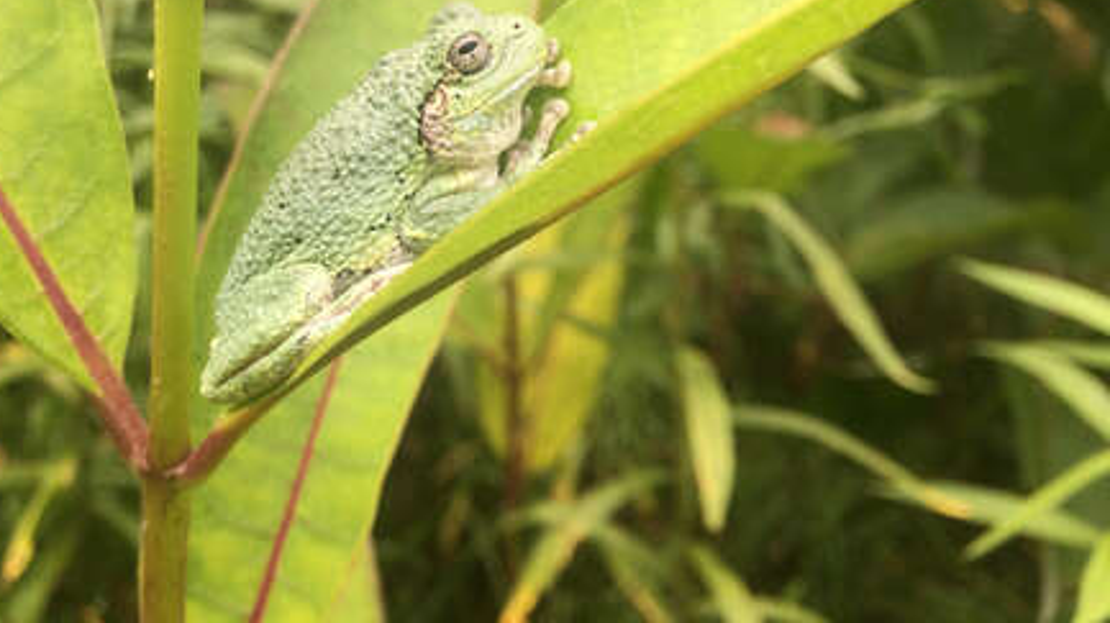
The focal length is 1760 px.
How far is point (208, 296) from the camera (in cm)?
13.5
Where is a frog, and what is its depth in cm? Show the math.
Location: (380, 191)
Endpoints: (201, 390), (534, 26)
Span in the image = sqrt((534 - 201)**2 + (390 - 26)**2) = 493 px
True span ~ 4.0 cm
Depth = focal length * true span / span in the image = 1760 * 4.0 / 493 = 14.3 cm
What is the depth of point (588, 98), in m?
0.12
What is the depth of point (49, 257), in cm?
12.0
